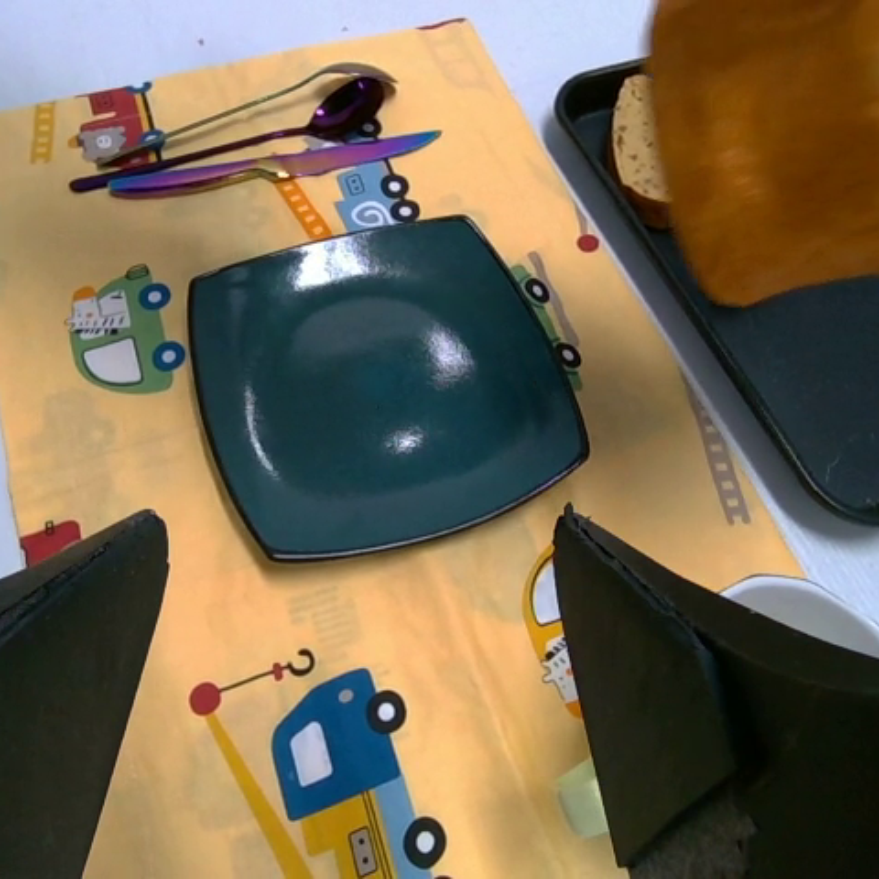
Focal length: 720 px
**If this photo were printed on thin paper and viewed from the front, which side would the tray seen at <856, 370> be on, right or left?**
right

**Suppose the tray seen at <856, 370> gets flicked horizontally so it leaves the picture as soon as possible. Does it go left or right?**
right

